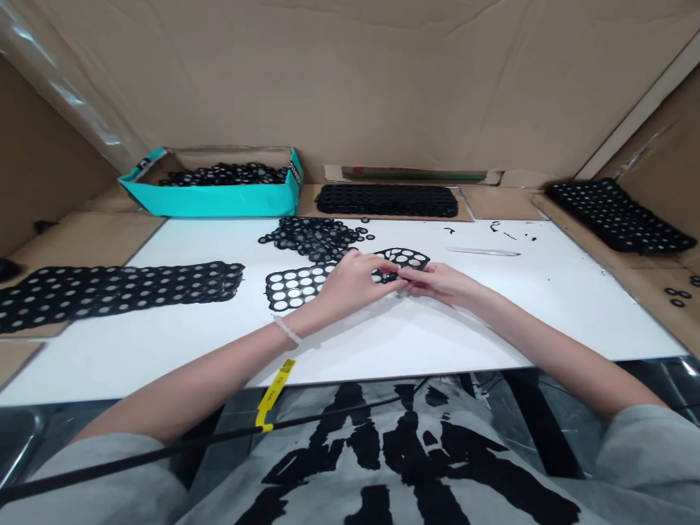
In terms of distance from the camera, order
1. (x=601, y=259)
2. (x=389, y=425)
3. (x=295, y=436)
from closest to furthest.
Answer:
(x=389, y=425) < (x=295, y=436) < (x=601, y=259)

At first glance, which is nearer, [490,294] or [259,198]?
[490,294]

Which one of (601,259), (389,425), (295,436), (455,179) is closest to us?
(389,425)

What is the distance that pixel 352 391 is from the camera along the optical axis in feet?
1.280

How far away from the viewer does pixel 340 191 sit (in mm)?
591

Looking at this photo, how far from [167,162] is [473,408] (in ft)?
2.838

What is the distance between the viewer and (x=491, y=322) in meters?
0.330

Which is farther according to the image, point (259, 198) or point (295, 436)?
point (259, 198)

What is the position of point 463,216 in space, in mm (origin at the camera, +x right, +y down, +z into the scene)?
(267, -144, 581)

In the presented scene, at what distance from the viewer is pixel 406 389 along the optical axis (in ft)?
1.225

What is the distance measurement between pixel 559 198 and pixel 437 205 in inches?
13.62

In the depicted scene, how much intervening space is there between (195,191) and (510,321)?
1.945ft

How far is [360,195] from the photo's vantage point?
1.904 ft

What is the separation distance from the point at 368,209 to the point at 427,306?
312 millimetres

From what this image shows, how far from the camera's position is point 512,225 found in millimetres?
558

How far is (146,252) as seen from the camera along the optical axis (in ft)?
1.671

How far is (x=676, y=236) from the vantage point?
44.7cm

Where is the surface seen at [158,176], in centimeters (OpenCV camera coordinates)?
(-40.2, -24.4, 62.7)

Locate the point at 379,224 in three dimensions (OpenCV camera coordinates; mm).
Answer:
(67, -108, 562)

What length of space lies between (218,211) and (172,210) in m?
0.089

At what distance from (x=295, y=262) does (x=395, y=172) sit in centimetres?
44.0

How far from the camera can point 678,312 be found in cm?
35.5

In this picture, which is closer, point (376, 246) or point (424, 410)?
point (424, 410)
